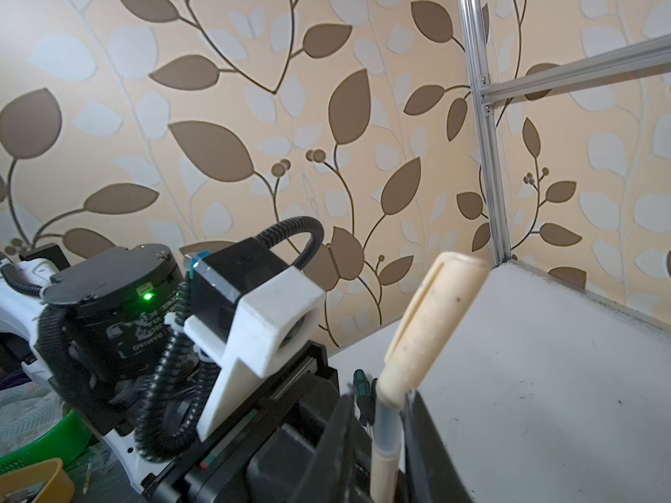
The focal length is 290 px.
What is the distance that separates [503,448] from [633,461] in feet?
0.483

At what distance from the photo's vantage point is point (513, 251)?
777mm

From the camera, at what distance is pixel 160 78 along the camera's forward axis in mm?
565

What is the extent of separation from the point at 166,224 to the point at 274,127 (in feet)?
0.916

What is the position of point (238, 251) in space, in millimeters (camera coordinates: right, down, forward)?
(-40, 0, 133)

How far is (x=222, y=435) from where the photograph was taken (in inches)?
6.01

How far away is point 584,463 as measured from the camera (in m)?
0.335

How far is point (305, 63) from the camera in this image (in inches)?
23.56

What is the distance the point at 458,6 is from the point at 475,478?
0.855m

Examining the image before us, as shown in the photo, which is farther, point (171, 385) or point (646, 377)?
point (646, 377)

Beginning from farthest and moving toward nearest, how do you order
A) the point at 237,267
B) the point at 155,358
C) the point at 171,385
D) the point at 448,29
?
the point at 448,29, the point at 155,358, the point at 171,385, the point at 237,267

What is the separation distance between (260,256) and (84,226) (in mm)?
635

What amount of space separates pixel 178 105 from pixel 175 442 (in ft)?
1.905

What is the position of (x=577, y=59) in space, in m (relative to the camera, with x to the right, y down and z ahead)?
(0.423, -0.315, 0.444)

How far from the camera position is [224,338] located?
0.130 m

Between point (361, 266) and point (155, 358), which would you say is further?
point (361, 266)

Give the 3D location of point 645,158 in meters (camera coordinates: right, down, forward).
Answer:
(0.495, -0.139, 0.394)

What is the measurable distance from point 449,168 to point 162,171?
63.6cm

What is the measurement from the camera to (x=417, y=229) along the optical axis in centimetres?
75.1

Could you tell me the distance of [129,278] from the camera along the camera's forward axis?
0.579 ft

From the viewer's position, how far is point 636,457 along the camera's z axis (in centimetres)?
31.5

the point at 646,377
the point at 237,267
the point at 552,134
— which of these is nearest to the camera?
the point at 237,267

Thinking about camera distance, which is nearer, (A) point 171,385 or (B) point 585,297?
(A) point 171,385
